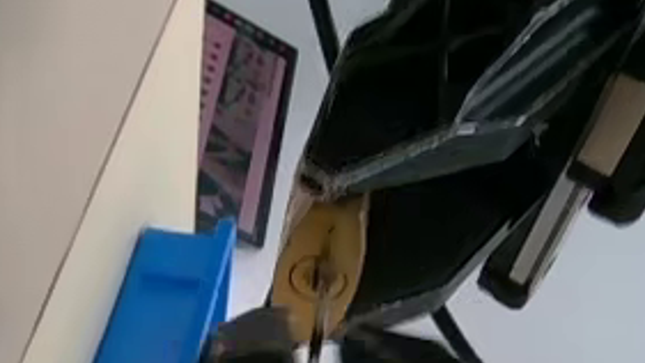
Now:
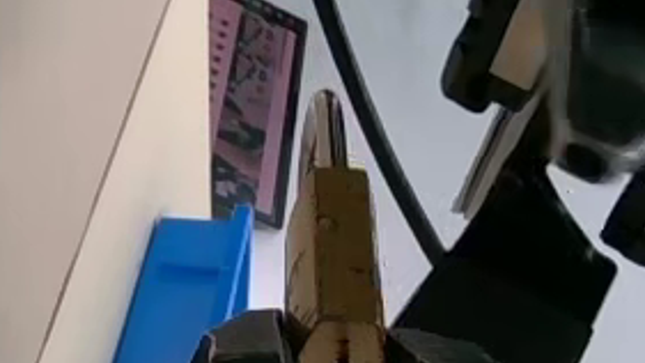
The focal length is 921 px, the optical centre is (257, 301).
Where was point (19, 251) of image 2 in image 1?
[14, 244]
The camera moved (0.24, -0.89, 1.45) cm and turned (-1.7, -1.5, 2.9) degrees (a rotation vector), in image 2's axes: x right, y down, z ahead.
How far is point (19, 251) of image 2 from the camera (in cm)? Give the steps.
Same point in image 1: (14, 244)
Lens distortion: small
With the camera's turn undone = (14, 244) rotated by (1.7, 1.5, -2.9) degrees = (36, 229)
Parallax in y = 229 − 251 = -22 px
Pixels from centre = 229 − 301 = -72 px
Depth = (focal length × move down − pixels from centre × move ahead) / parallax = (921 × (-0.89) − (-72) × 1.45) / (-22) = (-819.69 − (-104.4)) / (-22) = -715.29 / (-22) = 32.5 cm
